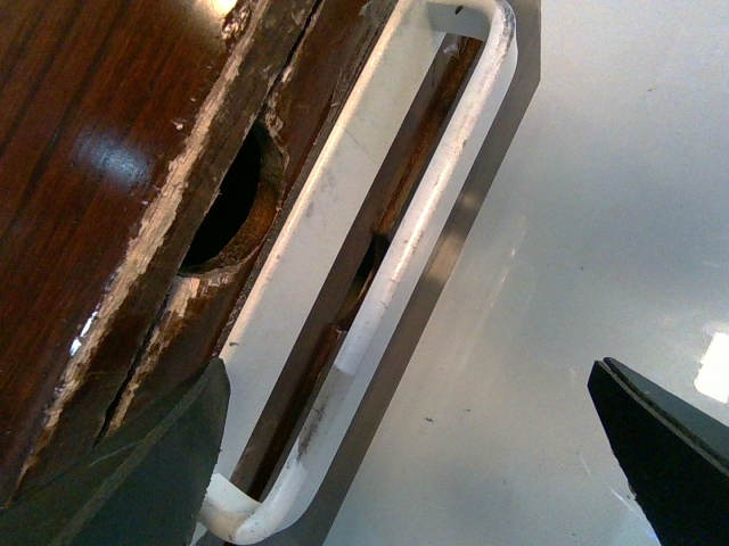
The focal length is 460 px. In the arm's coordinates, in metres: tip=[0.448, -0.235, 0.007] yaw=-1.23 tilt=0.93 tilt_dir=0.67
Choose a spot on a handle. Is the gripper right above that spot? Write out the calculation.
Handle: pixel (432, 206)
Spot straight below the gripper: (501, 416)
Gap right in the image ≈ 0.007 m (measured in the arm's xy plane; from this camera angle, the point appears left of the landing spot)
Gap up in the image ≈ 0.043 m
Image right, in the arm's axes = (cos(yaw), sin(yaw)) = (cos(-1.23), sin(-1.23)) = (0.334, -0.942)
Image up, in the arm's axes = (-sin(yaw), cos(yaw)) = (0.942, 0.334)
Move = gap right × image right + gap up × image up = 0.007 × (0.334, -0.942) + 0.043 × (0.942, 0.334) = (0.043, 0.008) m
Target = tip + move = (0.448, -0.235) + (0.043, 0.008) = (0.491, -0.227) m
Distance to move = √(0.043² + 0.008²) = 0.044 m
Lined up (within 0.02 m)? 0.044 ≥ 0.02, so no
